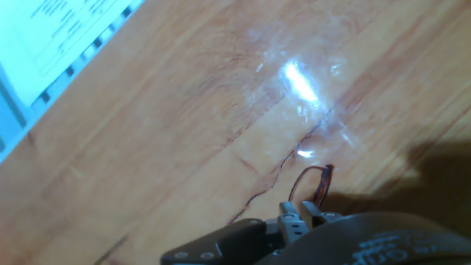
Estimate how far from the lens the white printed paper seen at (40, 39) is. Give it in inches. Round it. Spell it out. Fifteen inches
